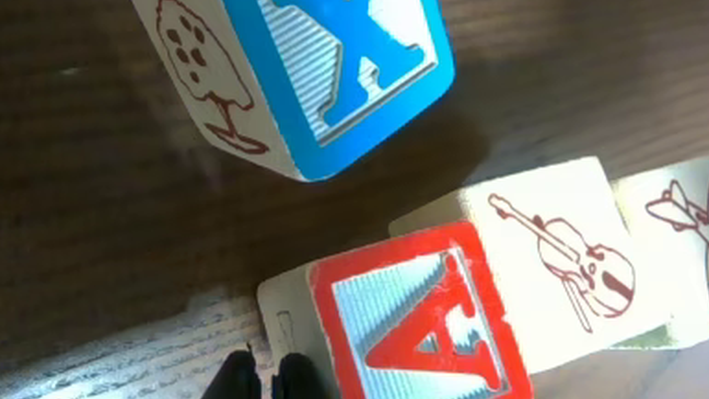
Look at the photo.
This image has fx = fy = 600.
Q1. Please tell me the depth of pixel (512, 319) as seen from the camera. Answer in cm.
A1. Close to 9.5 cm.

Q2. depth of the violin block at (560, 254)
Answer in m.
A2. 0.101 m.

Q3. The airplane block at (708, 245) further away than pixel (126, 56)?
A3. yes

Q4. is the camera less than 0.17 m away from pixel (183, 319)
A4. yes

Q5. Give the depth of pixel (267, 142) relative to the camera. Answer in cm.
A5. Looks like 7.6 cm.

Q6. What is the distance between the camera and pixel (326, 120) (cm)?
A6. It's roughly 7.6 cm from the lens.

